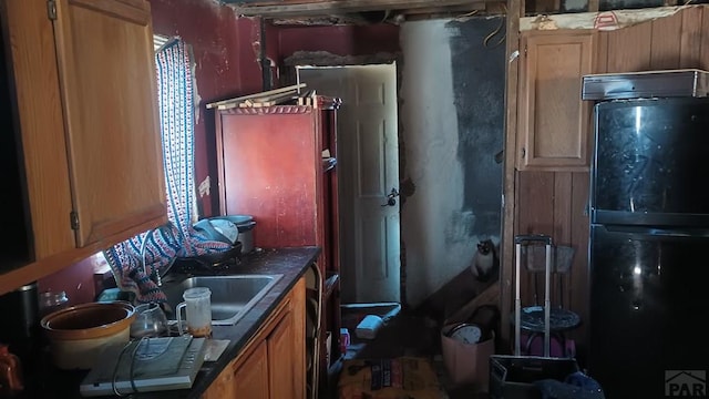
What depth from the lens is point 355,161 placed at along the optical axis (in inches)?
174

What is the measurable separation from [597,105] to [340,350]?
2.06 metres

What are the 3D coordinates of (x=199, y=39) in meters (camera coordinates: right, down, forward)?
(-0.76, -0.79, 2.90)

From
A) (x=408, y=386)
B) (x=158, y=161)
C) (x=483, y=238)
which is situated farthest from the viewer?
(x=483, y=238)

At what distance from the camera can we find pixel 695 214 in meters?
2.57

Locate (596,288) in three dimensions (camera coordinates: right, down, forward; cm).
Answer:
(115, 42, 280)

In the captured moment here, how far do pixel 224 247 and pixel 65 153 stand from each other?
1.31m

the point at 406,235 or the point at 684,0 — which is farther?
the point at 406,235

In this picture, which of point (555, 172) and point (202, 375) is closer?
point (202, 375)

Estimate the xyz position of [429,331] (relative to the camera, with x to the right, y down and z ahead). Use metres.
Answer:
(0.53, 0.95, 4.21)

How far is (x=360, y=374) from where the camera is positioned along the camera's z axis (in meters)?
3.06

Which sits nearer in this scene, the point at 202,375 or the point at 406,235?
the point at 202,375

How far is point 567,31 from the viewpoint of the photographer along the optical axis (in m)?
3.08

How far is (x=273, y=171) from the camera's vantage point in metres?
2.99

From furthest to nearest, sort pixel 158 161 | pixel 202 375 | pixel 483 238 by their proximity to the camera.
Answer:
pixel 483 238 > pixel 158 161 > pixel 202 375

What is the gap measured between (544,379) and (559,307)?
2.55 ft

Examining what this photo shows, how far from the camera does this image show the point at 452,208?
4.20 m

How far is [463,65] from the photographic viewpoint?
402 centimetres

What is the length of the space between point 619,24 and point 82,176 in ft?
9.11

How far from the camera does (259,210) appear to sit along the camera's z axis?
3035 mm

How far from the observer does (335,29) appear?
4.12 m

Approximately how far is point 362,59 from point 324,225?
142 centimetres

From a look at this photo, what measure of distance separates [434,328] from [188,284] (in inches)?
89.6
